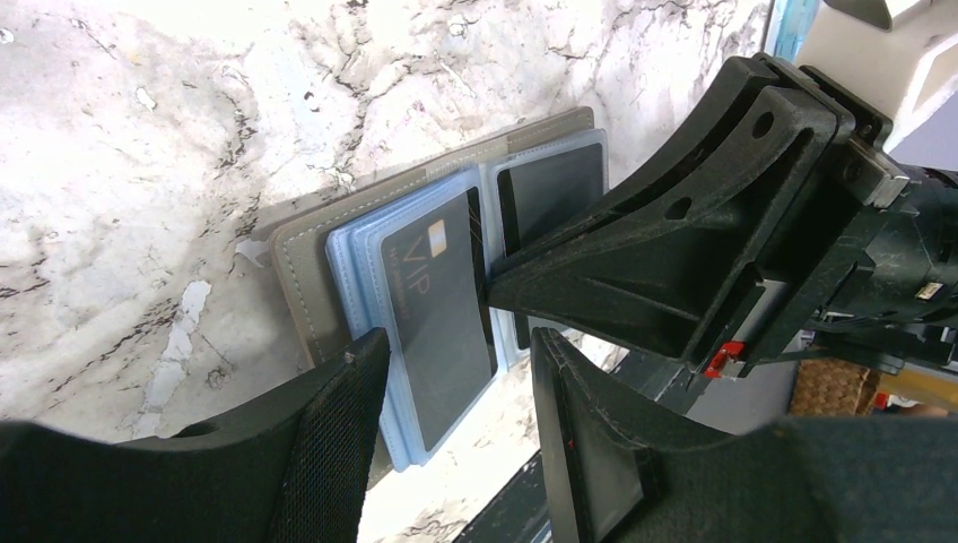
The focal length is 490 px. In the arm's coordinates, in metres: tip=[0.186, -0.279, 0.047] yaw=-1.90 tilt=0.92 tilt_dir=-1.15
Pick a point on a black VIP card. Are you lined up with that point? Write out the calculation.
Black VIP card: pixel (434, 263)
Spot straight below the gripper: (416, 319)
Error right in the image ≈ 0.011 m
Error up in the image ≈ 0.017 m
Image right, in the arm's axes = (cos(yaw), sin(yaw)) = (cos(-1.90), sin(-1.90)) = (-0.323, -0.946)
Image up, in the arm's axes = (-sin(yaw), cos(yaw)) = (0.946, -0.323)
Move = error right * image right + error up * image up = 0.011 * (-0.323, -0.946) + 0.017 * (0.946, -0.323) = (0.013, -0.016) m
Goal = tip + move = (0.186, -0.279) + (0.013, -0.016) = (0.199, -0.295) m
Length of the move = sqrt(0.013^2 + (-0.016)^2) = 0.021 m
Lined up (within 0.02 m)? 0.021 >= 0.02, so no
